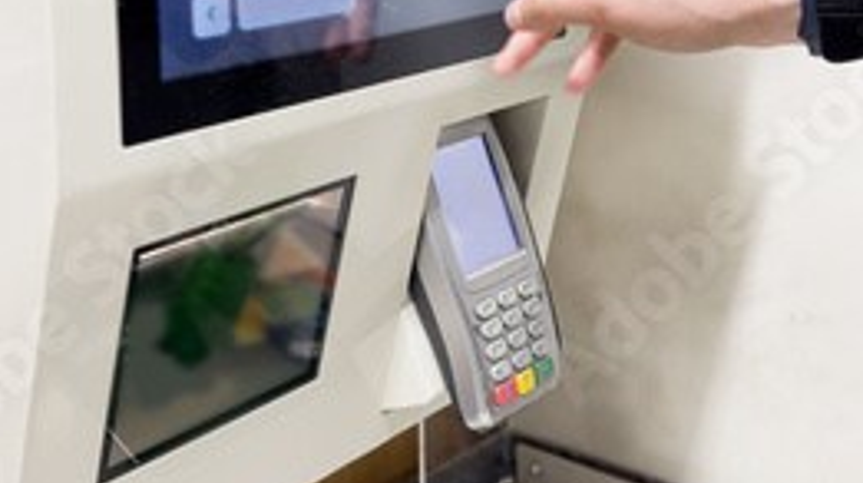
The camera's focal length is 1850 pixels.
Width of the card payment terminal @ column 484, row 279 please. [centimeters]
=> roughly 6.7 cm
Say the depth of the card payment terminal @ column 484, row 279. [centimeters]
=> roughly 95.2 cm
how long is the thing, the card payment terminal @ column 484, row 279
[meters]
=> roughly 0.154 m
